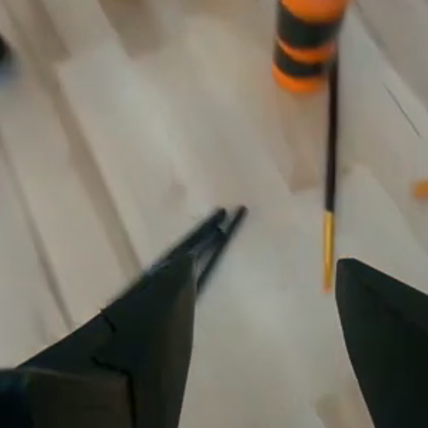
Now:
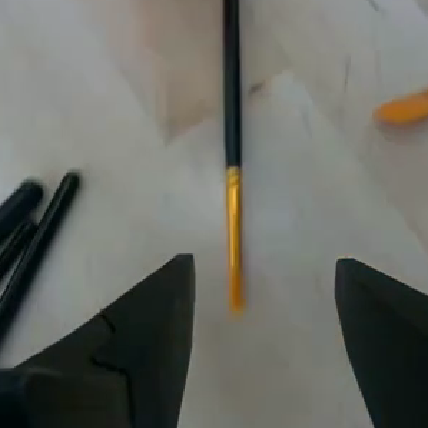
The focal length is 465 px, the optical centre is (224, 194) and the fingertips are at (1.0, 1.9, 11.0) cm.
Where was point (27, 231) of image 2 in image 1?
[216, 234]
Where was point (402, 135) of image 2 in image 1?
out of view
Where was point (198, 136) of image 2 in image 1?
[310, 193]
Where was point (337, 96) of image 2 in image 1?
[390, 179]
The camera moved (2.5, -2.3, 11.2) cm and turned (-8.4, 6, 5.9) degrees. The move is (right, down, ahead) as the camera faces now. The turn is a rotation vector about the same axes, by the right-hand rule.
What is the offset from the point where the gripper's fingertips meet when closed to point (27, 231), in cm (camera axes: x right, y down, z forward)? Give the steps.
Same point in image 1: (216, 234)
Lens distortion: small
With the camera's turn undone = (216, 234) rotated by (8.4, -6, -5.9) degrees = (168, 169)
Disparity in x = 168 - 27 = 141 px
Pixels from centre = 168 - 224 = -56 px
Depth = (focal length * move right - pixels from centre * move ahead) / disparity = (465 * 2.5 - (-56) * 11.2) / 141 = (1162.5 - (-627.2)) / 141 = 1789.7 / 141 = 12.7 cm
Right of the camera = (x - centre x) * depth / focal length = (27 - 224) * 12.7 / 465 = -5.4 cm
Down from the camera = (y - centre y) * depth / focal length = (231 - 194) * 12.7 / 465 = 1.0 cm
From the fingertips = (right, down, depth) - fingertips = (-5.4, 1.0, 12.7) - (1.0, 1.9, 11.0) = (-6.4, -0.9, 1.7) cm
Between the fingers? no
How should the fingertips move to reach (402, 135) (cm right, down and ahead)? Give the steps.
Same point in image 1: out of view, so can't triangulate
Depth by eye ≈ 13.7 cm
Right of the camera = (x - centre x) * depth / focal length = (402 - 224) * 13.7 / 465 = 5.2 cm
Down from the camera = (y - centre y) * depth / focal length = (135 - 194) * 13.7 / 465 = -1.7 cm
From the fingertips = (right, down, depth) - fingertips = (5.2, -1.7, 13.7) - (1.0, 1.9, 11.0) = (4.2, -3.6, 2.7) cm
Between the fingers? no
